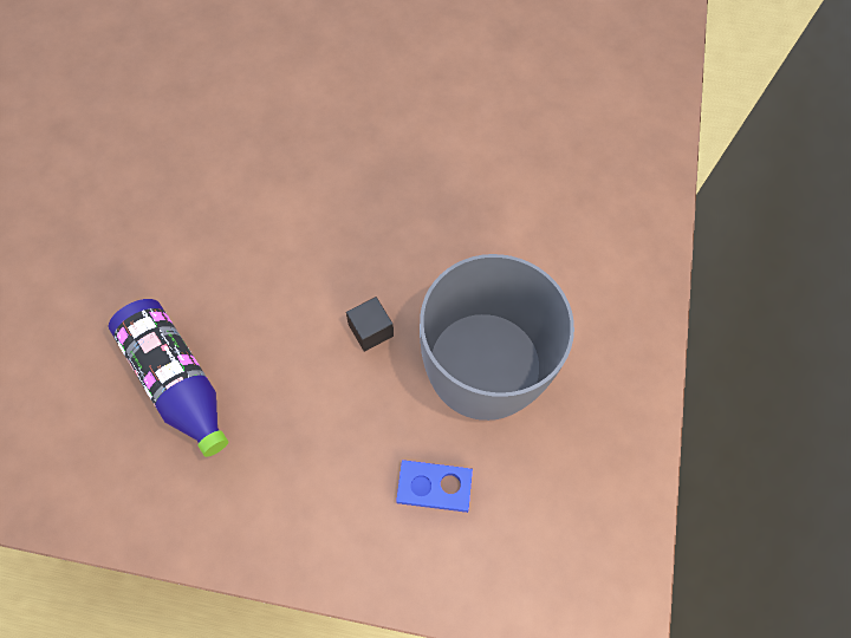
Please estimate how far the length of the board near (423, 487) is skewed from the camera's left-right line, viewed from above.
7 degrees
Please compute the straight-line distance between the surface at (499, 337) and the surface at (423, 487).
205 millimeters
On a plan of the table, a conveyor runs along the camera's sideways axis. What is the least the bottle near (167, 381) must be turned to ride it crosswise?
39 degrees
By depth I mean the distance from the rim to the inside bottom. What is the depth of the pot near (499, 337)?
129 millimeters
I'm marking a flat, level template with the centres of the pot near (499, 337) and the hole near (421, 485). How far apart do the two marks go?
167 millimeters
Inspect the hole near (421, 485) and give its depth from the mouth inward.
7 millimeters
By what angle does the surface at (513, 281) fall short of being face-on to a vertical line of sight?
87 degrees
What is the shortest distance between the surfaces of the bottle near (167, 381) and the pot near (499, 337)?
232 millimeters
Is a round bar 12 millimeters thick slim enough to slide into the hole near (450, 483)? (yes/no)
Yes
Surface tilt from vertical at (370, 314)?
90 degrees
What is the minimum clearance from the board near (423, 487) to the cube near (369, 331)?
142 millimeters
